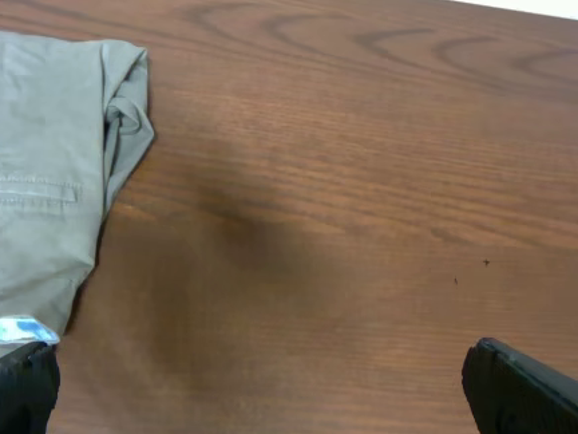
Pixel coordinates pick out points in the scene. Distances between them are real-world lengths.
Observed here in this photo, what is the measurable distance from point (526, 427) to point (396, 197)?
1.104 feet

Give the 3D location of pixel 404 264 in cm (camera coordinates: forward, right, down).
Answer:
(37.7, 9.8, 4.0)

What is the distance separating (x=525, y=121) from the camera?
19.32 inches

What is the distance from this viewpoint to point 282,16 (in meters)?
0.490

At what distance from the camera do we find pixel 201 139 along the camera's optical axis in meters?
0.392

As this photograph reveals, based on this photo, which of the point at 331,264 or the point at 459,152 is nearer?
the point at 331,264

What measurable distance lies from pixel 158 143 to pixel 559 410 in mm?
361

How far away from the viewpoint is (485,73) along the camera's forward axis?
0.514m

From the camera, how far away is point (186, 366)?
0.993 ft

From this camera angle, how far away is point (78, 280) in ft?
0.961

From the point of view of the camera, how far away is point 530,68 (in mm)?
535

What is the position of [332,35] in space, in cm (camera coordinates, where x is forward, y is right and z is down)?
(49.2, 4.8, -20.5)

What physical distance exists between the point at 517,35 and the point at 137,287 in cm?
54.8

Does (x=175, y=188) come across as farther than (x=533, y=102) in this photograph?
No

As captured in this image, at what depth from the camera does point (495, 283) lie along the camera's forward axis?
1.270 ft

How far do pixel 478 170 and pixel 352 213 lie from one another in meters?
0.149

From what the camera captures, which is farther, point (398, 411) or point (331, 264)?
point (331, 264)

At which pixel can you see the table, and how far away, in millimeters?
(368,209), 395 millimeters
